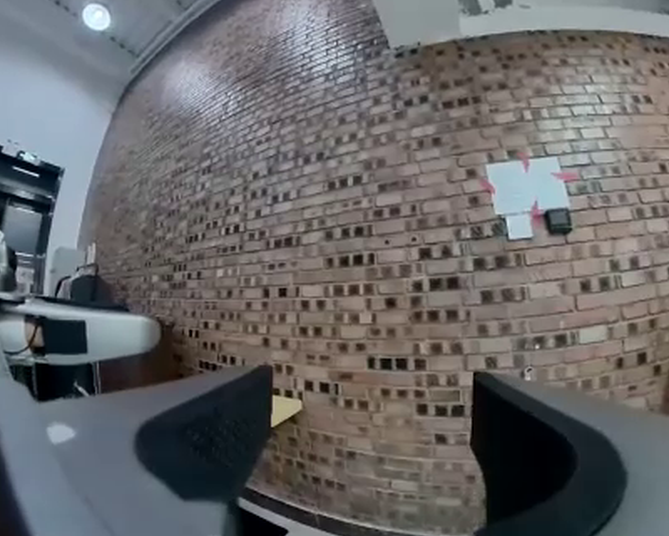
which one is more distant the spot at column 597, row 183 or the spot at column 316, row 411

spot at column 316, row 411

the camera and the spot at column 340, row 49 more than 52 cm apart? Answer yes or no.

yes

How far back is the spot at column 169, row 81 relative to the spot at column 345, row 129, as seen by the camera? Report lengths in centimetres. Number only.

130.6

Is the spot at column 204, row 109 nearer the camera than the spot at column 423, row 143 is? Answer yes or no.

no

